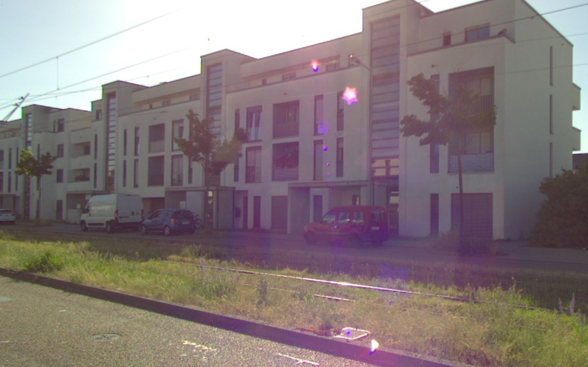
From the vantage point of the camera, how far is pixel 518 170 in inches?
1031

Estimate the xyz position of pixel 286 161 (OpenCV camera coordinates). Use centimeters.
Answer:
(-48, -151, 3684)

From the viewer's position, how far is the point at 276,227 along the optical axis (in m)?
35.7

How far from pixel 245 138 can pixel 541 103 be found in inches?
673

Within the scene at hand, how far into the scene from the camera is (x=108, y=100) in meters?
52.5

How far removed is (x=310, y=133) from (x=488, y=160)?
1199 cm

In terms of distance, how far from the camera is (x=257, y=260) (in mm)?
15666

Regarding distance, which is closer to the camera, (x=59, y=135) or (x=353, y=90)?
(x=353, y=90)

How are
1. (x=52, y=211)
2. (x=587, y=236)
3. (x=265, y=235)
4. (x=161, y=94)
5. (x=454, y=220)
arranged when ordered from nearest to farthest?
(x=587, y=236) < (x=454, y=220) < (x=265, y=235) < (x=161, y=94) < (x=52, y=211)

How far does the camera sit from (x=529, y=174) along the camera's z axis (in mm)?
27510

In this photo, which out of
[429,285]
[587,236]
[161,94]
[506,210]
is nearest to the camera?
[429,285]

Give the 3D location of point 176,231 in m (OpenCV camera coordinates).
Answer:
(-6.72, 2.71, 30.57)

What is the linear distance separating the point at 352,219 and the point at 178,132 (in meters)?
25.7

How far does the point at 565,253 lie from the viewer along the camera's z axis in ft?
60.1

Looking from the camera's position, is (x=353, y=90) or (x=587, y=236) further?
(x=353, y=90)

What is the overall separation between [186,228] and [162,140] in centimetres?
1849

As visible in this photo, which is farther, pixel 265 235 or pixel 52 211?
pixel 52 211

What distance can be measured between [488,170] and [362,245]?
28.5 feet

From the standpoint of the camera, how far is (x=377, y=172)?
3132 centimetres

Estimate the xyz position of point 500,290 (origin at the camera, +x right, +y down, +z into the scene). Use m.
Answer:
(3.66, 1.85, 9.03)

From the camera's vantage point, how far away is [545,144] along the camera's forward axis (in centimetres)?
2962

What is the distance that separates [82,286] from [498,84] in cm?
2219

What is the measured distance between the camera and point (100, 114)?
52.3 metres
